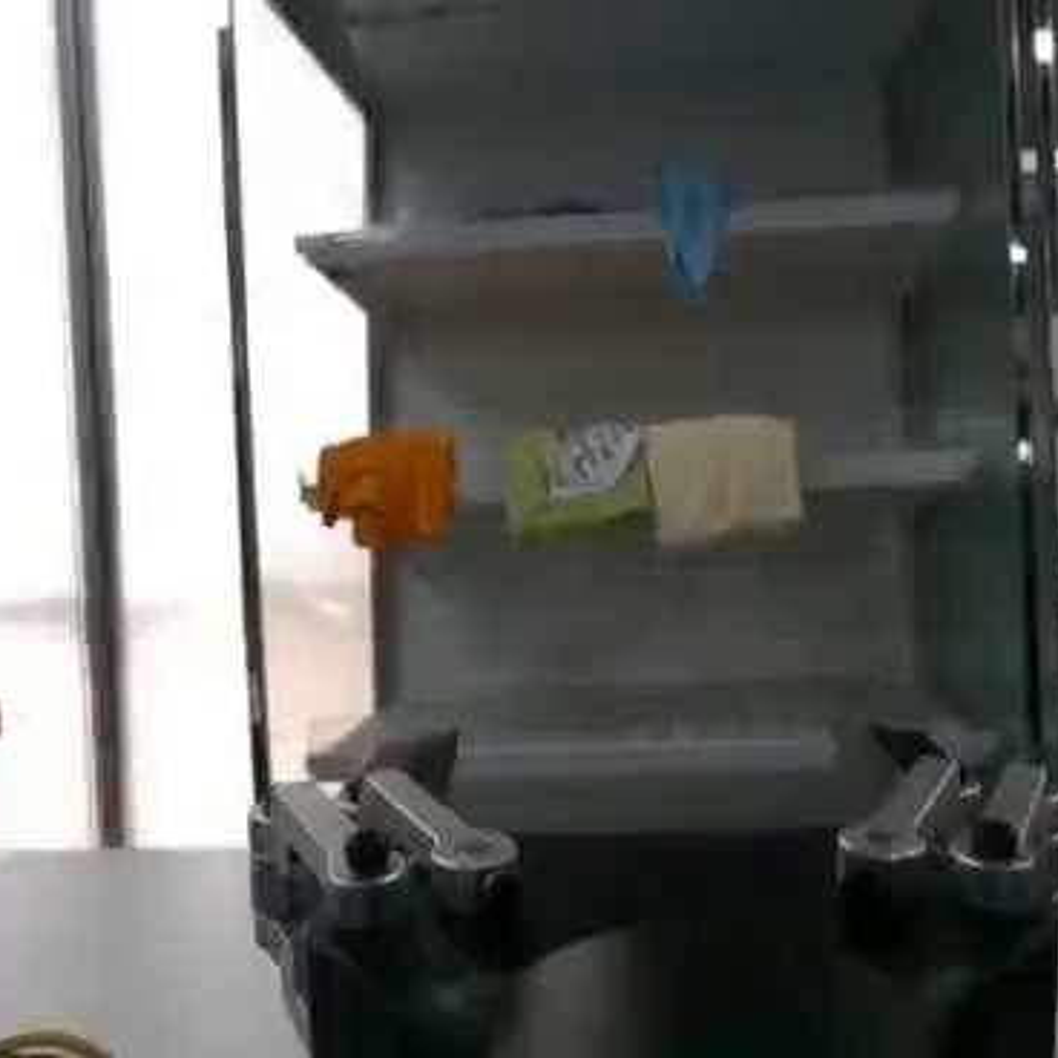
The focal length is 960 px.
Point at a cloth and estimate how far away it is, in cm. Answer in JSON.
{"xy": [725, 458], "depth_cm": 123.0}
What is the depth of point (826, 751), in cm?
120.8
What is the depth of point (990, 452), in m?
1.194
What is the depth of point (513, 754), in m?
1.239
